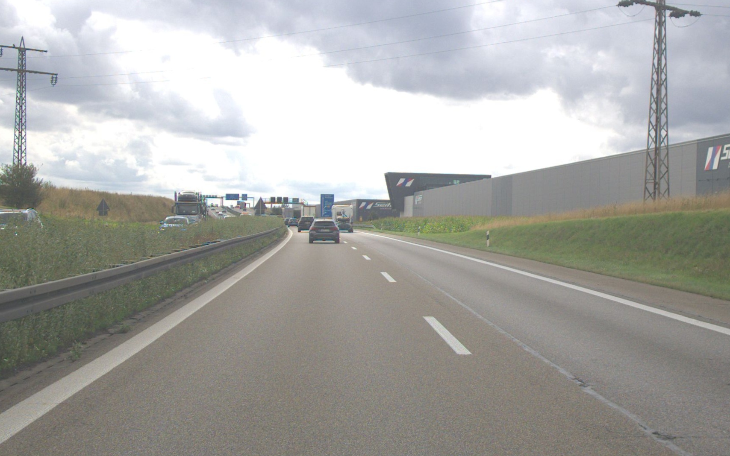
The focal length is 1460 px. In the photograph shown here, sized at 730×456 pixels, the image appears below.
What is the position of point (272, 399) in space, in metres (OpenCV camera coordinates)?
(-0.77, 1.41, 12.15)

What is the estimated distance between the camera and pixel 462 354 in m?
16.3

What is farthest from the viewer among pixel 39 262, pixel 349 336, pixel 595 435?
pixel 349 336

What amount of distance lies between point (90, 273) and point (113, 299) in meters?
0.46

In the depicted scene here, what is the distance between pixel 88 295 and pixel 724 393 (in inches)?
319

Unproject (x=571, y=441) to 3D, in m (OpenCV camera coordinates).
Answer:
(1.39, 1.43, 9.86)

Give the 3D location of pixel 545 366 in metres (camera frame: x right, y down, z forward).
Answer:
(1.83, 1.40, 14.90)

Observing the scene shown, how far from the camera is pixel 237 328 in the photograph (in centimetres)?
1941

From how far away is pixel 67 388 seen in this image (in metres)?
12.7

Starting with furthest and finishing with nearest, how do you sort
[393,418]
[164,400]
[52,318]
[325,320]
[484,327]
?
[325,320], [484,327], [52,318], [164,400], [393,418]

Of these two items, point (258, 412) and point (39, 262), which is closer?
point (258, 412)

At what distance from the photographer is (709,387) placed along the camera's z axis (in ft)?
43.2

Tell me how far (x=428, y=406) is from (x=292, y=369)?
3157 millimetres

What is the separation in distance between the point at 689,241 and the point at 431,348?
3123 centimetres

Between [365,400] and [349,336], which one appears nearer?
[365,400]

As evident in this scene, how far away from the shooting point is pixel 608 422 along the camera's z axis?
1089 cm

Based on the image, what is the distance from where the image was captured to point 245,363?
15050 millimetres

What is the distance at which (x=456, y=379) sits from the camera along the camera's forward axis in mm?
13747

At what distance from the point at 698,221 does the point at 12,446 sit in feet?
132

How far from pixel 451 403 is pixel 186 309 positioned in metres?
12.1

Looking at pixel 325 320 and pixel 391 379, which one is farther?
pixel 325 320

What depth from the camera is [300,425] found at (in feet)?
34.6

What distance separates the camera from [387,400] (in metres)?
12.1
